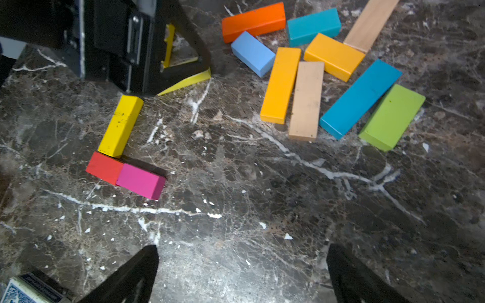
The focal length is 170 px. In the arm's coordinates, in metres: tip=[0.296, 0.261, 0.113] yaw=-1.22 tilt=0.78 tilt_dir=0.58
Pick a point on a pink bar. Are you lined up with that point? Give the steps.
Pink bar: at (145, 183)
Spot straight below the gripper: (261, 232)
Gap right in the picture ≈ -0.144 m
Gap up in the picture ≈ 0.051 m
Picture right, in the arm's axes = (cos(yaw), sin(yaw)) = (cos(-1.22), sin(-1.22)) = (0.344, -0.939)
Picture up, in the arm's axes = (-sin(yaw), cos(yaw)) = (0.939, 0.344)
Move = gap right × picture right + gap up × picture up = -0.144 × (0.344, -0.939) + 0.051 × (0.939, 0.344) = (-0.002, 0.153) m
New position = tip + move = (0.296, 0.261) + (-0.002, 0.153) = (0.294, 0.414) m
Distance to move = √((-0.002)² + 0.153²) = 0.153 m
Lined up (within 0.02 m)? 0.153 ≥ 0.02, so no
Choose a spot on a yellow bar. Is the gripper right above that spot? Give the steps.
Yellow bar: at (117, 135)
Spot straight below the gripper: (261, 232)
Gap right in the picture ≈ -0.202 m
Gap up in the picture ≈ 0.117 m
Picture right, in the arm's axes = (cos(yaw), sin(yaw)) = (cos(-1.22), sin(-1.22)) = (0.344, -0.939)
Picture up, in the arm's axes = (-sin(yaw), cos(yaw)) = (0.939, 0.344)
Move = gap right × picture right + gap up × picture up = -0.202 × (0.344, -0.939) + 0.117 × (0.939, 0.344) = (0.040, 0.230) m
New position = tip + move = (0.296, 0.261) + (0.040, 0.230) = (0.336, 0.491) m
Distance to move = √(0.040² + 0.230²) = 0.233 m
Lined up (within 0.02 m)? 0.233 ≥ 0.02, so no
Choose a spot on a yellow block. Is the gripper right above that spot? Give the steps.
Yellow block: at (283, 73)
Spot straight below the gripper: (261, 232)
Gap right in the picture ≈ 0.035 m
Gap up in the picture ≈ 0.172 m
Picture right, in the arm's axes = (cos(yaw), sin(yaw)) = (cos(-1.22), sin(-1.22)) = (0.344, -0.939)
Picture up, in the arm's axes = (-sin(yaw), cos(yaw)) = (0.939, 0.344)
Move = gap right × picture right + gap up × picture up = 0.035 × (0.344, -0.939) + 0.172 × (0.939, 0.344) = (0.174, 0.026) m
New position = tip + move = (0.296, 0.261) + (0.174, 0.026) = (0.470, 0.287) m
Distance to move = √(0.174² + 0.026²) = 0.176 m
Lined up (within 0.02 m)? 0.176 ≥ 0.02, so no
